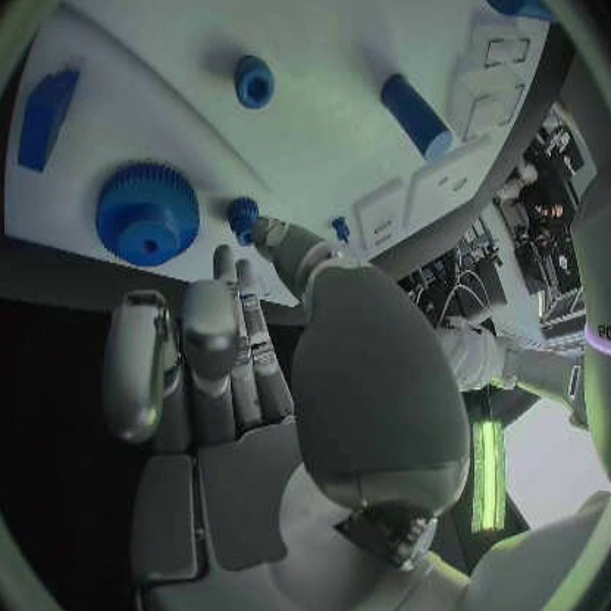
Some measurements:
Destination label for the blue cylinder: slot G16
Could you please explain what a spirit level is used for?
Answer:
A spirit level is used to check whether a surface is perfectly horizontal or vertical.
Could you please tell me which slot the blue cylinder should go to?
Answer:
The blue cylinder should go to slot G16.
The small blue peg at (243,215) and the spot at (184,257): distance in cm? Roughly is fine. Number only.
Answer:
7
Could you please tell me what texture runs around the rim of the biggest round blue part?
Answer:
Evenly spaced ridges, like gear teeth
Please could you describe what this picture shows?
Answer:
A grey robotic hand reaches towards a pale surface where several blue parts, including toothed gears and a cylinder, are laid out, with cluttered equipment off to the right.
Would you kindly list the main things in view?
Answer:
There is a grey robotic hand, several blue parts including gears and a cylinder, a pale work surface, and some dark equipment in the background.
